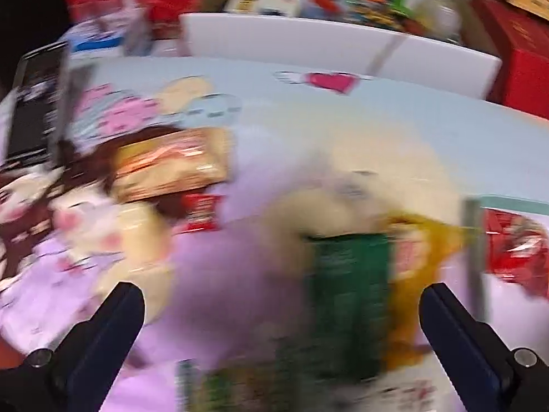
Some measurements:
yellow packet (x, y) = (414, 269)
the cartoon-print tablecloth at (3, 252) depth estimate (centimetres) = 23
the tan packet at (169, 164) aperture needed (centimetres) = 5
